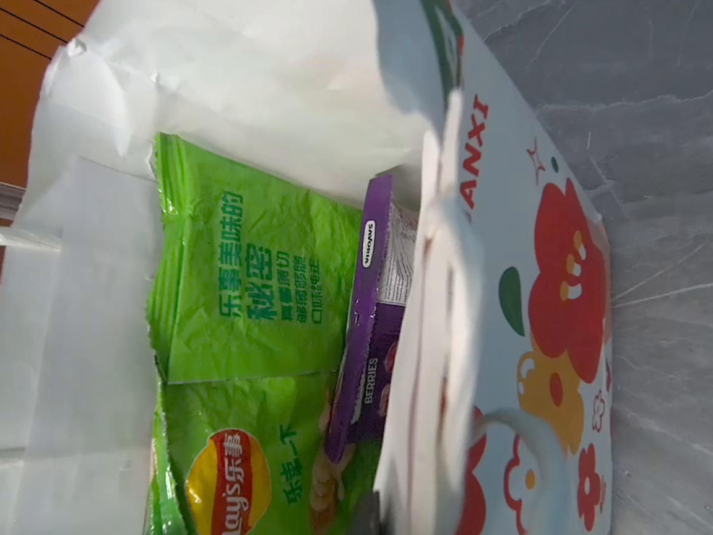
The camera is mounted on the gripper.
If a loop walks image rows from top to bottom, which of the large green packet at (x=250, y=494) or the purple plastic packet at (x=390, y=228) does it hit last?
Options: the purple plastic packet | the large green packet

the large green packet

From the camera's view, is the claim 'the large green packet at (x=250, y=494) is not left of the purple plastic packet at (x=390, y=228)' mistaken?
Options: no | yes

yes

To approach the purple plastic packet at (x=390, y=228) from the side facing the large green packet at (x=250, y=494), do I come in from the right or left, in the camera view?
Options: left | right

left

